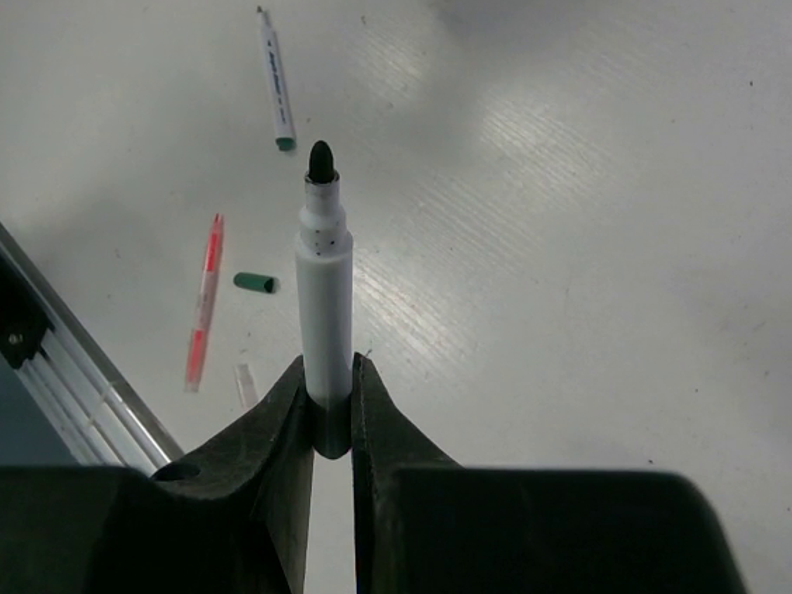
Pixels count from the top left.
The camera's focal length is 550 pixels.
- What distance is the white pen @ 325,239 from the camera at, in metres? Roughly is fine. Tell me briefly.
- From the viewpoint of this photo, the white pen @ 325,239 is 0.10m away.
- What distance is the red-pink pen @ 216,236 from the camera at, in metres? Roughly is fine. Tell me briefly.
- From the viewpoint of this photo, the red-pink pen @ 216,236 is 0.44m away.
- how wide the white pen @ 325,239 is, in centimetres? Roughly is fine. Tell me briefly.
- The white pen @ 325,239 is roughly 1cm across.
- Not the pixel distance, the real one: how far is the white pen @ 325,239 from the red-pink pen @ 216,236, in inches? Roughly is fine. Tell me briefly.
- The distance of the white pen @ 325,239 from the red-pink pen @ 216,236 is about 14in.
